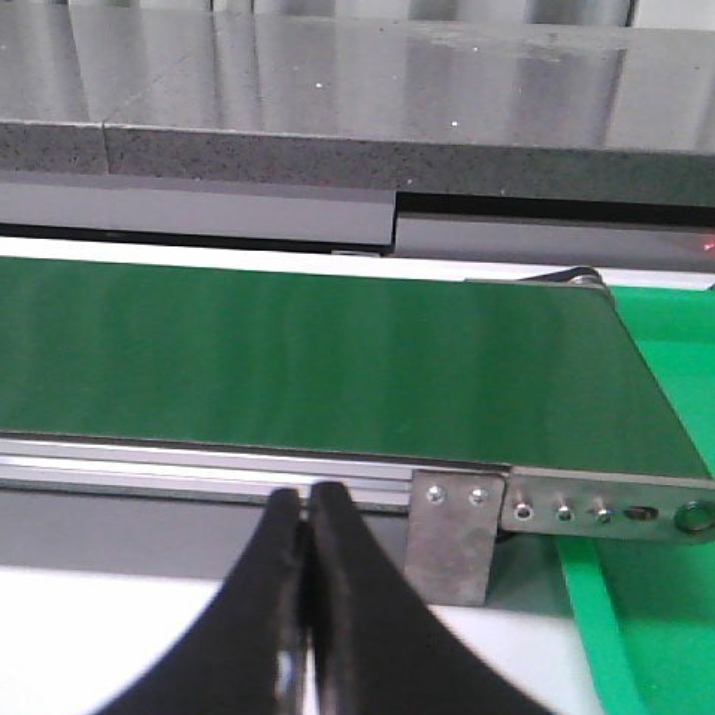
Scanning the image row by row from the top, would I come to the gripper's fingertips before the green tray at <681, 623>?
Yep
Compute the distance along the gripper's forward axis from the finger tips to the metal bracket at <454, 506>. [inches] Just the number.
5
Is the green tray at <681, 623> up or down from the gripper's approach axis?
down
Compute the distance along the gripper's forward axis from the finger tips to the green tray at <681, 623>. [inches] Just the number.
5
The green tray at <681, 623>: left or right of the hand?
right
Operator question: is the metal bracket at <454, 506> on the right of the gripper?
Yep
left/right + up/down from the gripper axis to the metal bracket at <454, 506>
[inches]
right: 2, down: 3
